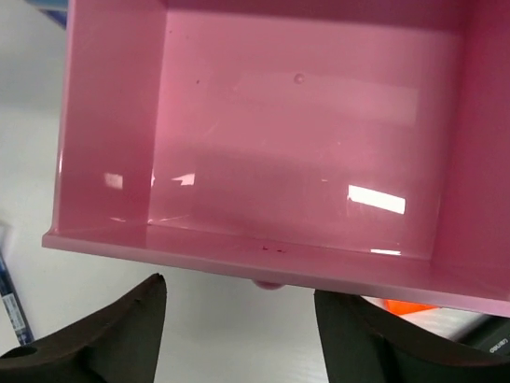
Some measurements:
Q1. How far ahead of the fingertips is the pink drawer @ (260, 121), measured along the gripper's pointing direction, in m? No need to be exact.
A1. 0.07 m

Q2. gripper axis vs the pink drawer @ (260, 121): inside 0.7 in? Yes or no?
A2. No

